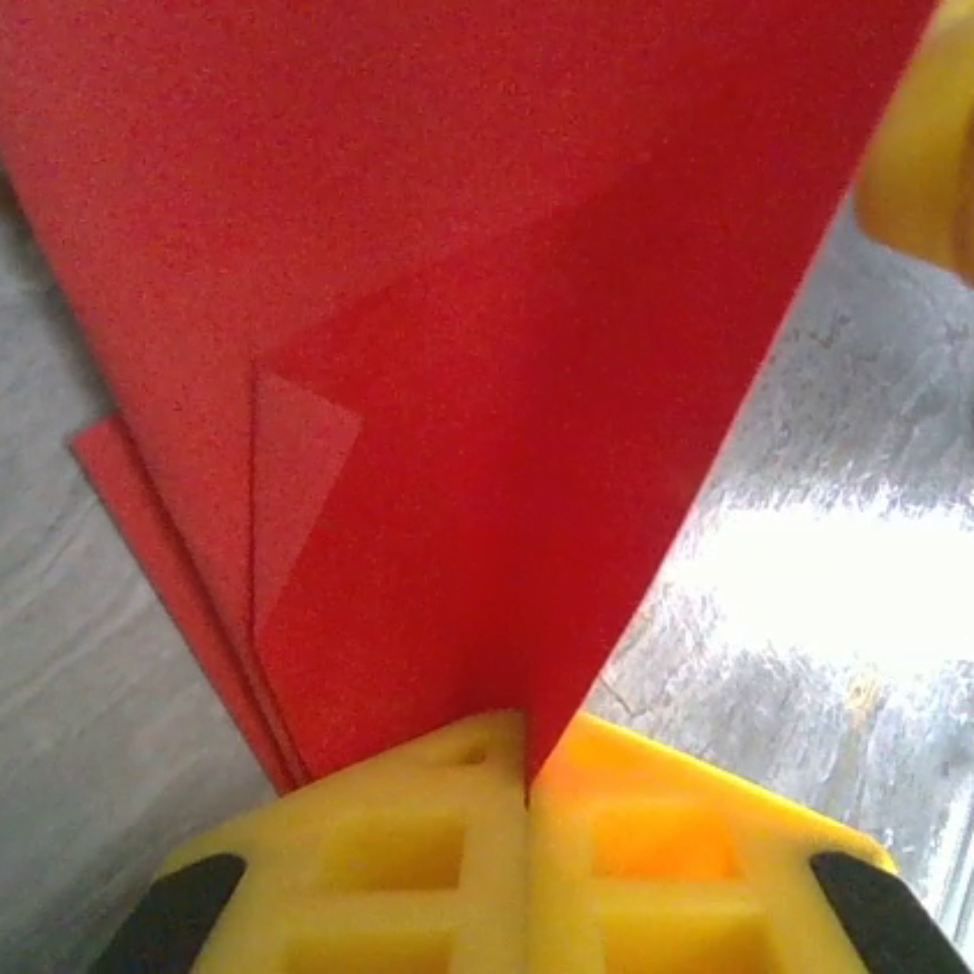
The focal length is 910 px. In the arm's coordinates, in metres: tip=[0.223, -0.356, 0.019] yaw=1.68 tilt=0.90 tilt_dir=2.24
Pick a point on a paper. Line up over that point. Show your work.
Paper: at (453, 282)
Spot straight below the gripper: (477, 746)
Offset right in the image ≈ -0.015 m
Offset up in the image ≈ 0.047 m
Image right, in the arm's axes = (cos(yaw), sin(yaw)) = (cos(1.68), sin(1.68)) = (-0.109, 0.994)
Image up, in the arm's axes = (-sin(yaw), cos(yaw)) = (-0.994, -0.109)
Move = offset right * image right + offset up * image up = -0.015 * (-0.109, 0.994) + 0.047 * (-0.994, -0.109) = (-0.045, -0.020) m
New position = tip + move = (0.223, -0.356) + (-0.045, -0.020) = (0.178, -0.376) m
Length of the move = sqrt((-0.045)^2 + (-0.020)^2) = 0.049 m
Lined up before moving (within 0.02 m)? 0.049 >= 0.02, so no
